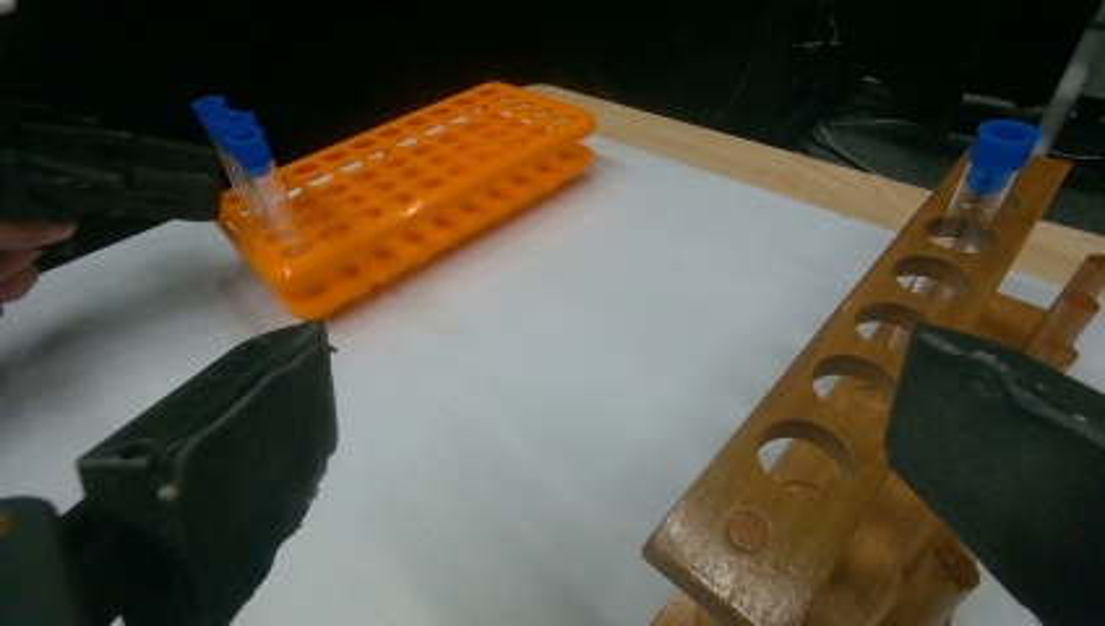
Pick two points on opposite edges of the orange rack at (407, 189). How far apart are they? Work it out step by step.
Physical span ≈ 24.1 cm
Edge pixels: (251, 265), (585, 112)
Span in the image = √((585 − 251)² + (265 − 112)²) = 367 px
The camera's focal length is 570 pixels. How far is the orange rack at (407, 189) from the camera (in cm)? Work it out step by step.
Distance = focal length × physical span / span in the image = 570 × 24.1 / 367 = 37.4 cm
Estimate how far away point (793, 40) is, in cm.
146.8
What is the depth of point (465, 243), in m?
0.382
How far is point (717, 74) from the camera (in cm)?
143.3
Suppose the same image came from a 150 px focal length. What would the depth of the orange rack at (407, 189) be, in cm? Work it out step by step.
Distance = focal length × physical span / span in the image = 150 × 24.1 / 367 = 9.9 cm
